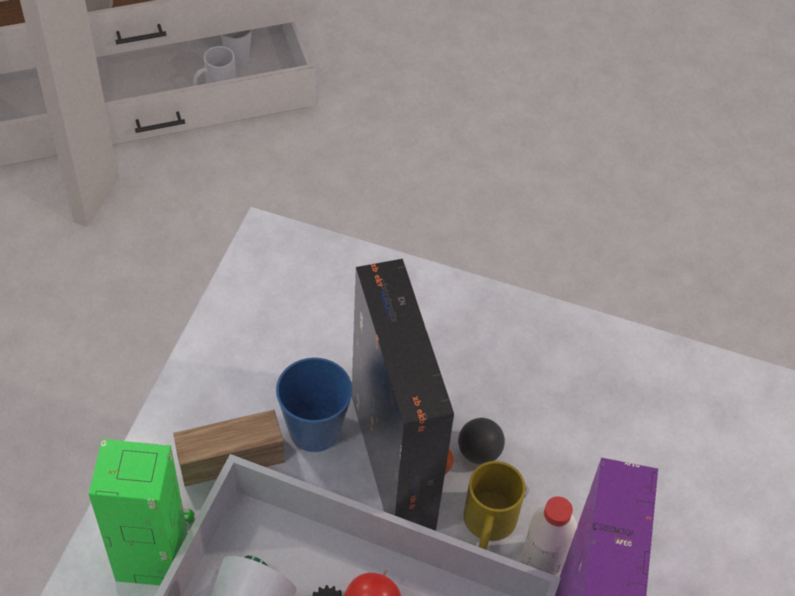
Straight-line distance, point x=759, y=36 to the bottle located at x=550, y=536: 2.15 m.
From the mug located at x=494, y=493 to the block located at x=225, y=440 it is 0.33 m.
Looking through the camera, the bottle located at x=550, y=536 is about 1.45 m away.
